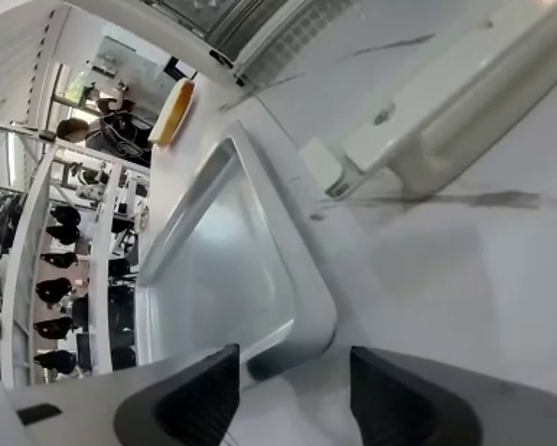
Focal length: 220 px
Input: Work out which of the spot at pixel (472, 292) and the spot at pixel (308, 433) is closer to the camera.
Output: the spot at pixel (472, 292)
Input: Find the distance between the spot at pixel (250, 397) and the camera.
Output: 0.137 meters
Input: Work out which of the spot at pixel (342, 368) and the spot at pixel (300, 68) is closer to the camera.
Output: the spot at pixel (342, 368)
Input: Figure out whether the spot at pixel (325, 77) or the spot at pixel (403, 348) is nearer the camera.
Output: the spot at pixel (403, 348)
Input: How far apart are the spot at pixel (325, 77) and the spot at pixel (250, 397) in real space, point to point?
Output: 0.263 meters
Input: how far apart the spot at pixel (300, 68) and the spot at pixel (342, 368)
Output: 0.245 meters
